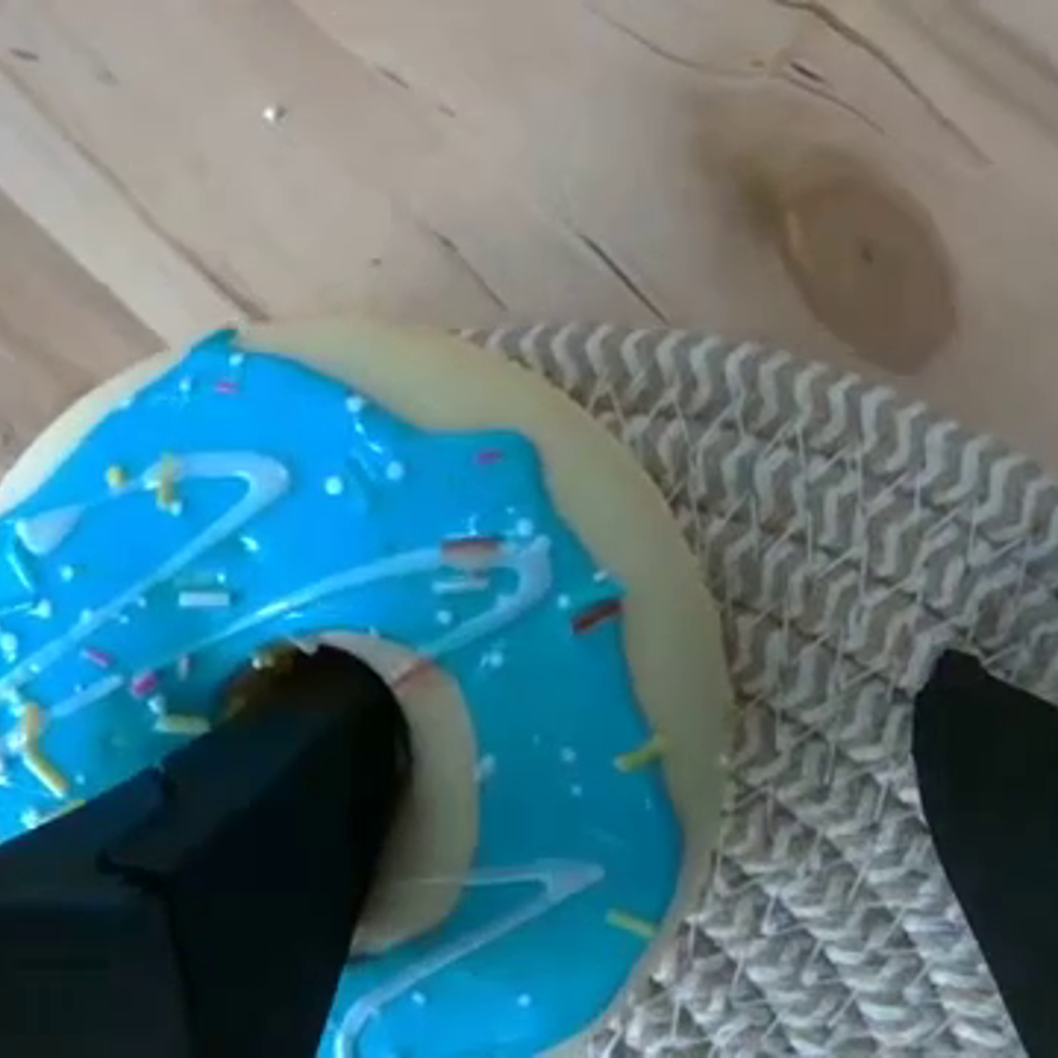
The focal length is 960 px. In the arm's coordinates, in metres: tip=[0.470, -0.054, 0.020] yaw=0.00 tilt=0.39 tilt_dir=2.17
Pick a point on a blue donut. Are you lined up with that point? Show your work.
Blue donut: at (257, 515)
Spot straight below the gripper: (675, 704)
Gap right in the image ≈ -0.032 m
Gap up in the image ≈ 0.022 m
Image right, in the arm's axes = (cos(yaw), sin(yaw)) = (cos(0.00), sin(0.00)) = (1.000, 0.000)
Image up, in the arm's axes = (-sin(yaw), cos(yaw)) = (0.000, 1.000)
Move = gap right × image right + gap up × image up = -0.032 × (1.000, 0.000) + 0.022 × (0.000, 1.000) = (-0.032, 0.022) m
Target = tip + move = (0.470, -0.054) + (-0.032, 0.022) = (0.438, -0.032) m
Length of the move = √((-0.032)² + 0.022²) = 0.039 m
Lined up (within 0.02 m)? 0.039 ≥ 0.02, so no
